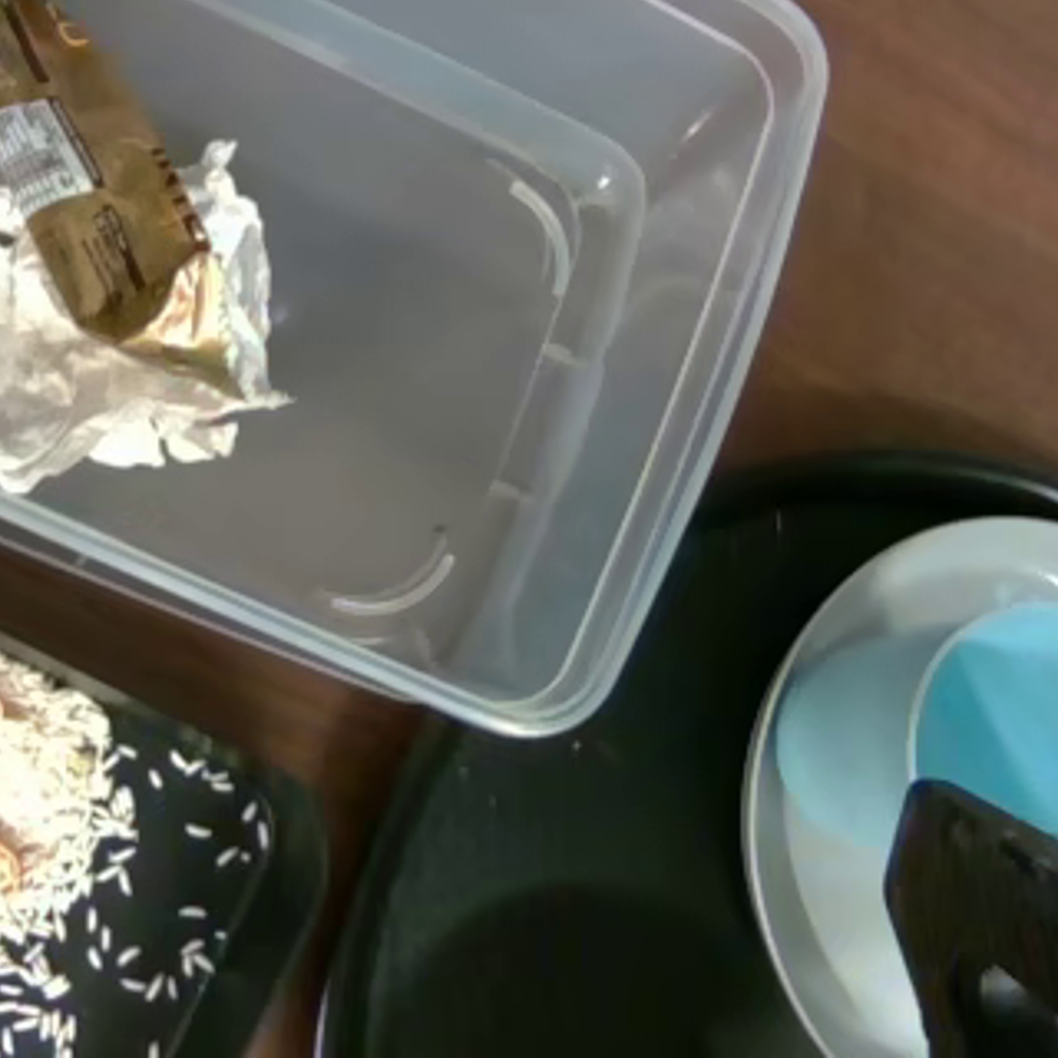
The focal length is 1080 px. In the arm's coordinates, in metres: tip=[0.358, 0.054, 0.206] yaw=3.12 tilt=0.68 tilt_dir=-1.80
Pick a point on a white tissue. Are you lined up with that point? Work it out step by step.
White tissue: pixel (87, 401)
Spot straight below the gripper: (246, 739)
Error right in the image ≈ -0.044 m
Error up in the image ≈ 0.083 m
Image right, in the arm's axes = (cos(yaw), sin(yaw)) = (cos(3.12), sin(3.12)) = (-1.000, 0.022)
Image up, in the arm's axes = (-sin(yaw), cos(yaw)) = (-0.022, -1.000)
Move = error right × image right + error up × image up = -0.044 × (-1.000, 0.022) + 0.083 × (-0.022, -1.000) = (0.042, -0.084) m
New position = tip + move = (0.358, 0.054) + (0.042, -0.084) = (0.400, -0.030) m
Length of the move = √(0.042² + (-0.084)²) = 0.094 m
Lined up (within 0.02 m)? 0.094 ≥ 0.02, so no
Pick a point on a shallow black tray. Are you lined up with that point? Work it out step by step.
Shallow black tray: pixel (550, 937)
Spot straight below the gripper: (246, 739)
Error right in the image ≈ 0.089 m
Error up in the image ≈ -0.054 m
Image right, in the arm's axes = (cos(yaw), sin(yaw)) = (cos(3.12), sin(3.12)) = (-1.000, 0.022)
Image up, in the arm's axes = (-sin(yaw), cos(yaw)) = (-0.022, -1.000)
Move = error right × image right + error up × image up = 0.089 × (-1.000, 0.022) + (-0.054) × (-0.022, -1.000) = (-0.088, 0.056) m
New position = tip + move = (0.358, 0.054) + (-0.088, 0.056) = (0.270, 0.110) m
Length of the move = √((-0.088)² + 0.056²) = 0.104 m
Lined up (within 0.02 m)? 0.104 ≥ 0.02, so no
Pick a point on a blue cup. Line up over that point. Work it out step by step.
Blue cup: pixel (1026, 709)
Spot straight below the gripper: (246, 739)
Error right in the image ≈ 0.205 m
Error up in the image ≈ 0.011 m
Image right, in the arm's axes = (cos(yaw), sin(yaw)) = (cos(3.12), sin(3.12)) = (-1.000, 0.022)
Image up, in the arm's axes = (-sin(yaw), cos(yaw)) = (-0.022, -1.000)
Move = error right × image right + error up × image up = 0.205 × (-1.000, 0.022) + 0.011 × (-0.022, -1.000) = (-0.205, -0.006) m
New position = tip + move = (0.358, 0.054) + (-0.205, -0.006) = (0.153, 0.048) m
Length of the move = √((-0.205)² + (-0.006)²) = 0.205 m
Lined up before the move (within 0.02 m)? 0.205 ≥ 0.02, so no
